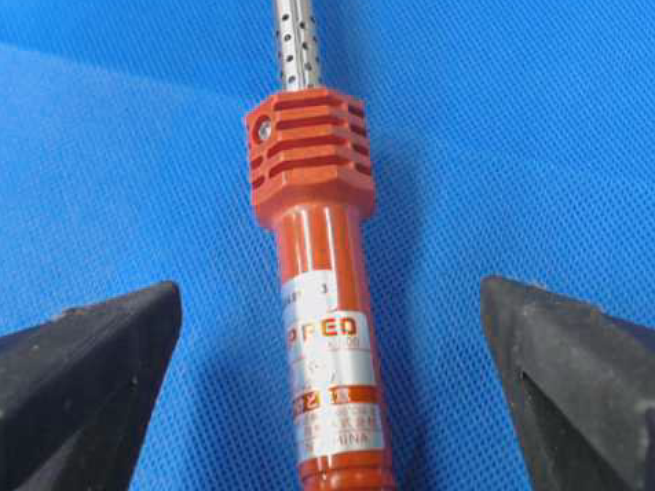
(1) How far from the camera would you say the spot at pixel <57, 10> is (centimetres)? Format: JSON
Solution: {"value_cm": 21.9}
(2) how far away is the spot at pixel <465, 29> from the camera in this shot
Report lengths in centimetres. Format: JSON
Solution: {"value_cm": 20.6}
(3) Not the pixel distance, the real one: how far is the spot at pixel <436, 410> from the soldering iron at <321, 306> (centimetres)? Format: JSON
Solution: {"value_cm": 3.5}
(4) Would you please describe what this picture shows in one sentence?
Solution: A soldering iron with a glossy red handle, a printed label and a perforated metal barrel lies on a textured blue surface, with dark gripper fingers at the edges of the view.
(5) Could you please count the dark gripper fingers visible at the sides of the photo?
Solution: There are two dark gripper fingers visible.
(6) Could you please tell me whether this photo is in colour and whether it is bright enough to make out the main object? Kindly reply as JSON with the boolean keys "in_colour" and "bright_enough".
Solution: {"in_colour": true, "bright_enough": true}
